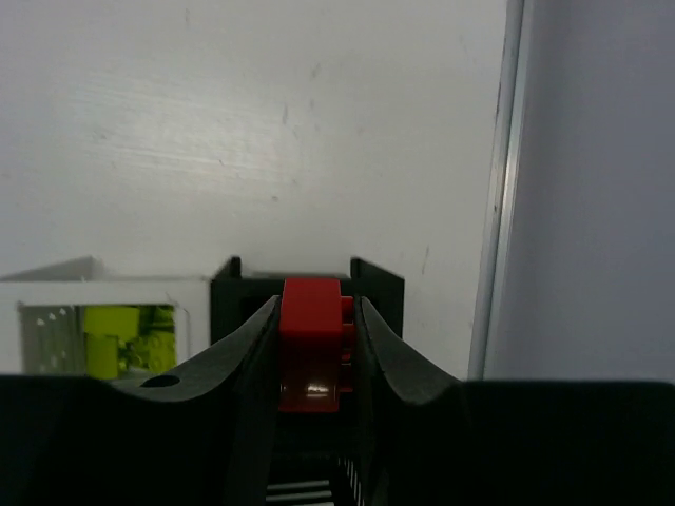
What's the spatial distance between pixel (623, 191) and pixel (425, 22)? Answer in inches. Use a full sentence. From pixel (623, 191) to pixel (425, 22) it is 8.3 in.
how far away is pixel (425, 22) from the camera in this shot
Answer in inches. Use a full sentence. The range from the camera to pixel (425, 22) is 13.9 in.
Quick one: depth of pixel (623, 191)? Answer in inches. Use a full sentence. In camera coordinates, pixel (623, 191) has a depth of 11.9 in.
